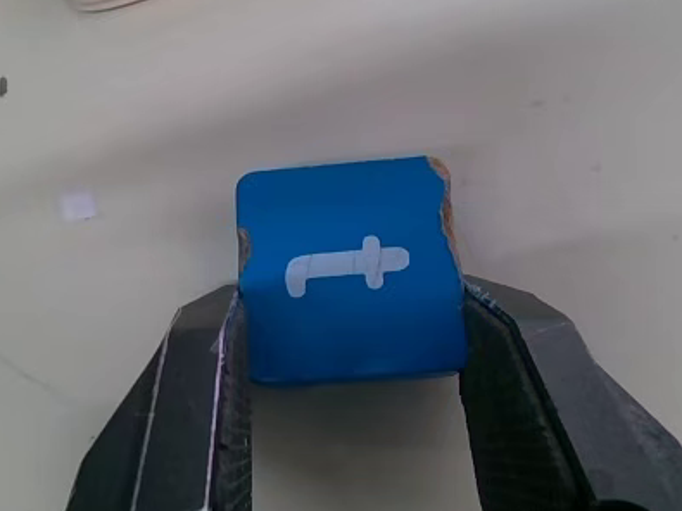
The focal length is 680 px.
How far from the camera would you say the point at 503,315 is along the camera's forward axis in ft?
0.268

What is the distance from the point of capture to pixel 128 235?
109mm

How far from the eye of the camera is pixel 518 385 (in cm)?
7.3

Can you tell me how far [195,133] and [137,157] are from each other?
1.1 cm

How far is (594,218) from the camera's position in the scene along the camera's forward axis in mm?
113

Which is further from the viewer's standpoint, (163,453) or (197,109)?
(197,109)

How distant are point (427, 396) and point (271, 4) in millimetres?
72

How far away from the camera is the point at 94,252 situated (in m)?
0.107

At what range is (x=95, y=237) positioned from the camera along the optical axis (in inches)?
4.25

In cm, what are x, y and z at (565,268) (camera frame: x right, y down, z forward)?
(3.5, 0.2, 11.0)

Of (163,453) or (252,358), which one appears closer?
(163,453)

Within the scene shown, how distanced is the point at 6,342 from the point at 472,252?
75mm

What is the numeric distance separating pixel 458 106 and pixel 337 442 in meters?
0.059

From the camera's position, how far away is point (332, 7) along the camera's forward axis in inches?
4.73

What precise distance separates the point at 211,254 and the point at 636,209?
69 millimetres

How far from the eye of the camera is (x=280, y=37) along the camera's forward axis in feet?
0.389

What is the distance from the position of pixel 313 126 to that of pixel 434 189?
27 mm

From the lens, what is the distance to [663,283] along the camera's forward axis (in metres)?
0.110

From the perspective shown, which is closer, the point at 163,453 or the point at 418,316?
the point at 163,453

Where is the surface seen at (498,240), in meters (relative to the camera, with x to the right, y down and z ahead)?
(0.025, -0.002, 0.112)

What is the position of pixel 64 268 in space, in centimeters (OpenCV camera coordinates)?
(-4.4, 0.2, 10.6)
